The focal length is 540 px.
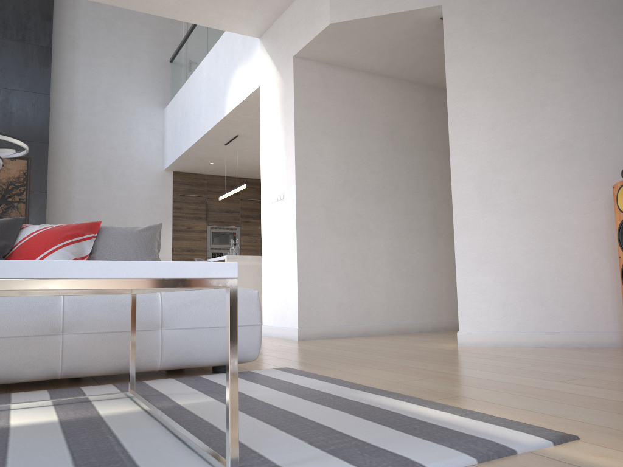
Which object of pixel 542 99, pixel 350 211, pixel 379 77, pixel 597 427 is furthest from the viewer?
pixel 379 77

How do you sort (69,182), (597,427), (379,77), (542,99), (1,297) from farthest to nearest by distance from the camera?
(69,182), (379,77), (542,99), (1,297), (597,427)

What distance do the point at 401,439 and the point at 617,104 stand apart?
3.21 metres

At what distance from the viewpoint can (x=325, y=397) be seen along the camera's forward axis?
6.27 feet

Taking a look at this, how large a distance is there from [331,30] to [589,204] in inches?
92.6

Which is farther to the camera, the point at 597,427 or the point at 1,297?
the point at 1,297

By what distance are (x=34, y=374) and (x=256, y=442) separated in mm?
1329

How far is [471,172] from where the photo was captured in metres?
3.82

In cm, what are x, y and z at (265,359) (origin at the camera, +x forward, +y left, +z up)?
(324, 28, -75)

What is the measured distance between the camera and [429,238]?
17.5ft

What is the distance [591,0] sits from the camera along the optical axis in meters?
3.71

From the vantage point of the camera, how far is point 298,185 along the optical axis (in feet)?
15.4

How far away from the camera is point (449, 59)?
13.0 feet

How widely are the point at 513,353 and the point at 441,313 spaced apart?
6.79ft

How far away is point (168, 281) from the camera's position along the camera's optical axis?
1.05 meters

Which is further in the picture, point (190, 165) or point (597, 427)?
point (190, 165)

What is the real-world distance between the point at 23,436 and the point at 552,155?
11.4ft

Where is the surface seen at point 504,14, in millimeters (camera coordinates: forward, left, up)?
(3874, -1387, 1575)

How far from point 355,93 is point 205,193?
4.80m

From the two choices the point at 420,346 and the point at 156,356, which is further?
the point at 420,346

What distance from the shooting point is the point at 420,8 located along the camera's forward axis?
13.3 ft

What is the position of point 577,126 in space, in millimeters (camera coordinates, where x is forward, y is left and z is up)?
(3657, -1804, 724)

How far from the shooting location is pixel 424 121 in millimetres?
5485
